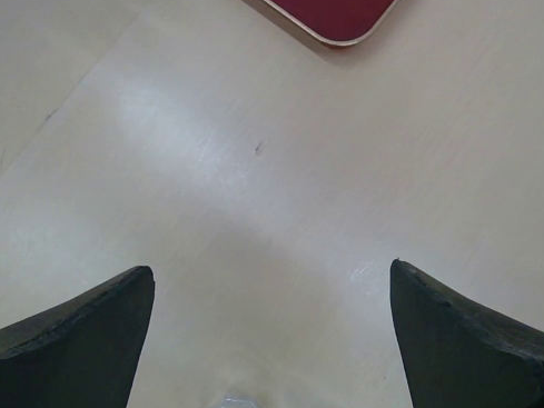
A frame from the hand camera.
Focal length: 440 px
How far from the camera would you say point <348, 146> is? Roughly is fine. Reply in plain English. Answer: The camera sees point <348, 146> at a depth of 31 cm.
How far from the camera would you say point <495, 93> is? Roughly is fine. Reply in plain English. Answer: The camera sees point <495, 93> at a depth of 31 cm.
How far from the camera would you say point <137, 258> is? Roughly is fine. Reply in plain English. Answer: The camera sees point <137, 258> at a depth of 31 cm.
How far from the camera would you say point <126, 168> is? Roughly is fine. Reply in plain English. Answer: The camera sees point <126, 168> at a depth of 32 cm.
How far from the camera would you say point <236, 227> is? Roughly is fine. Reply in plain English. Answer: The camera sees point <236, 227> at a depth of 31 cm.
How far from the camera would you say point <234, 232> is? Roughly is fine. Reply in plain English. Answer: The camera sees point <234, 232> at a depth of 31 cm.
